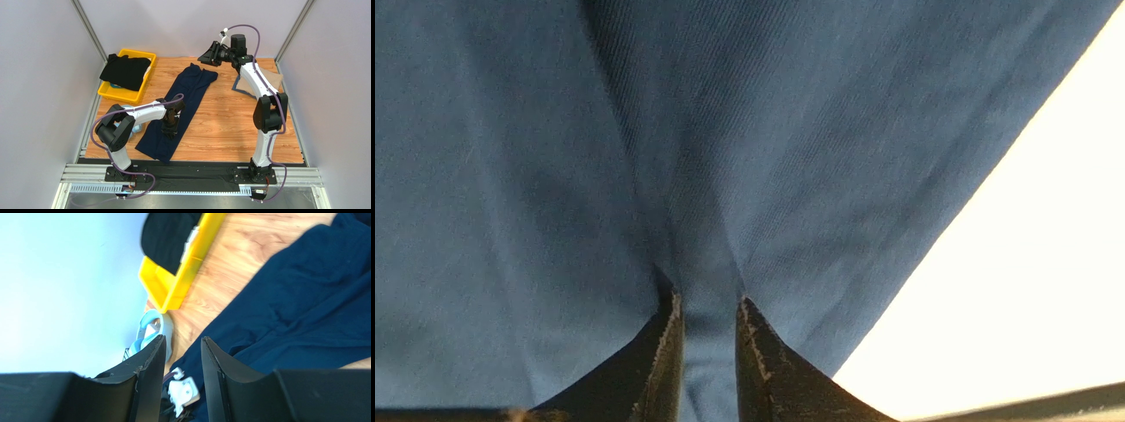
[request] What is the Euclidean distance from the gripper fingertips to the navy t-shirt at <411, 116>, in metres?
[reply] 0.083 meters.
